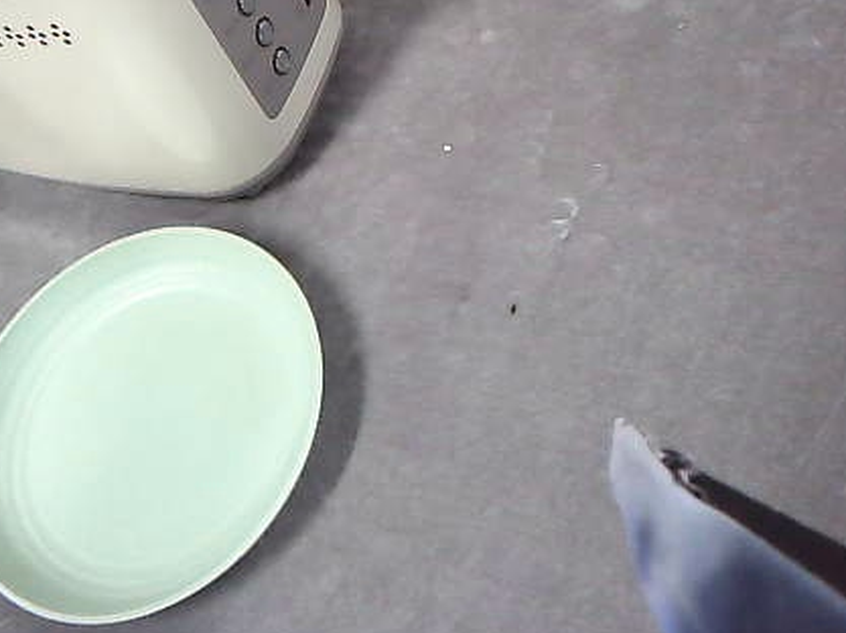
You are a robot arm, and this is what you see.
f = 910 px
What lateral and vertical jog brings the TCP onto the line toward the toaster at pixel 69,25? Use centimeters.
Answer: left: 9.9 and up: 3.5
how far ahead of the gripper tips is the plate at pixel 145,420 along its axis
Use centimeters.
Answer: 28.4
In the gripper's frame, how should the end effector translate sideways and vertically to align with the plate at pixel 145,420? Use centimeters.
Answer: left: 8.0 and down: 15.5
